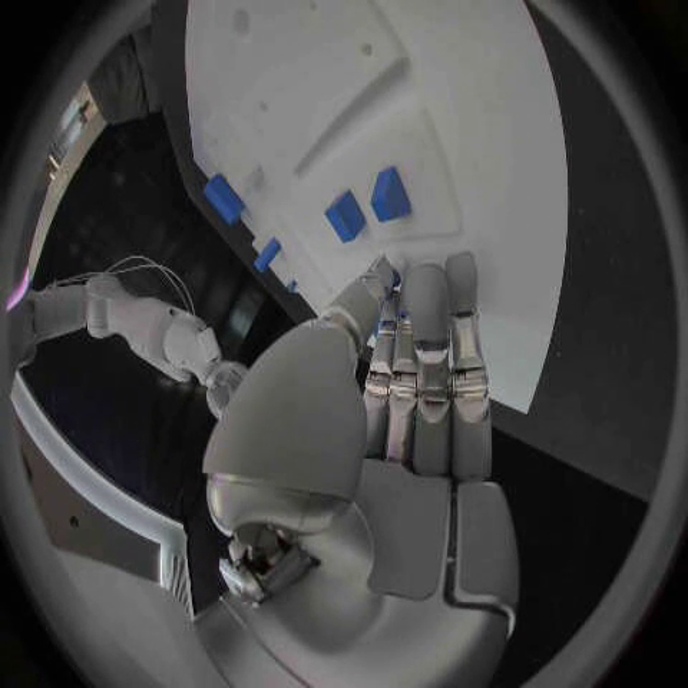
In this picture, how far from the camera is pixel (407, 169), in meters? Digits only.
0.075
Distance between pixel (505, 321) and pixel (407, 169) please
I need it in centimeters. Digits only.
9.5
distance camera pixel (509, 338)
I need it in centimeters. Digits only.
10.5
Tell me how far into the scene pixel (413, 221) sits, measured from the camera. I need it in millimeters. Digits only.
93
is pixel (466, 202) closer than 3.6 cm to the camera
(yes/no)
No
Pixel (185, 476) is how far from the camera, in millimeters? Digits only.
1076
